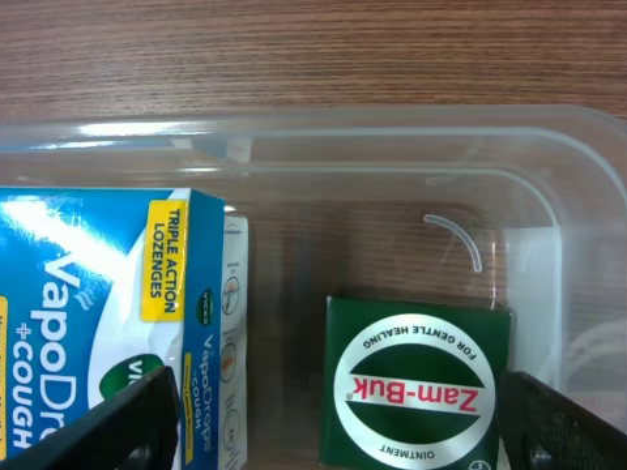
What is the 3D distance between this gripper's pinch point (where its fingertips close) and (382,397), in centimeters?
6.0

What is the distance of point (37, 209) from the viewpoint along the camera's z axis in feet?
0.430

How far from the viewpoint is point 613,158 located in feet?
0.509

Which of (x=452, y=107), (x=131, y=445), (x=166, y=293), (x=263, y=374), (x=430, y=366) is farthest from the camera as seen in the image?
(x=263, y=374)

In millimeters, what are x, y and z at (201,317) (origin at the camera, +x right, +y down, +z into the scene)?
(-34, 25, 132)

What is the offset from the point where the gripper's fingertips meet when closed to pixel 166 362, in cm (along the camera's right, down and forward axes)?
(-4.9, 0.1, 2.8)

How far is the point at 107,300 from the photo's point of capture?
0.408ft

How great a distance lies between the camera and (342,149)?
183 mm

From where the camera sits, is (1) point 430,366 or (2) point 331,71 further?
(2) point 331,71

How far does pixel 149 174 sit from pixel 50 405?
11.1 centimetres

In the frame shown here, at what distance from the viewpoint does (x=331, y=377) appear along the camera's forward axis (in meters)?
0.152

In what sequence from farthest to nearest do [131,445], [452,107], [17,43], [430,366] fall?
[17,43] → [452,107] → [430,366] → [131,445]

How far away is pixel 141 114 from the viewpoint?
0.208 m

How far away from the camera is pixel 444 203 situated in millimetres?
172

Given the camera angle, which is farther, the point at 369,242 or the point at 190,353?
the point at 369,242

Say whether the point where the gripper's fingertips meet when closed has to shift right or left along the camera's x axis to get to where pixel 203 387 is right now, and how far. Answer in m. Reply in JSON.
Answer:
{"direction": "left", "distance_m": 0.041}

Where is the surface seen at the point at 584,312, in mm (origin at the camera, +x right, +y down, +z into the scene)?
(108, 31, 159)

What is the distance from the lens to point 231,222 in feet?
0.523

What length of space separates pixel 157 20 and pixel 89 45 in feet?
0.124

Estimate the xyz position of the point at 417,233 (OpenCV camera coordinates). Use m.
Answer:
(0.044, -0.001, 0.176)

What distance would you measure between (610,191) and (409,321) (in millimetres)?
96

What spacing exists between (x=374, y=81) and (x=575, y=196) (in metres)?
0.095

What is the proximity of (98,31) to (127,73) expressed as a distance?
0.088 ft

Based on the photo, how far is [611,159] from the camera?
155 millimetres

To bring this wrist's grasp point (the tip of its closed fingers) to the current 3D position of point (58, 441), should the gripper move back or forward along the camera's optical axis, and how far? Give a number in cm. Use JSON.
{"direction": "back", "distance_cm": 3.1}

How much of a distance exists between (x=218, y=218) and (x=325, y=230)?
0.187ft

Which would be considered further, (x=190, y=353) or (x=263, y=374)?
(x=263, y=374)
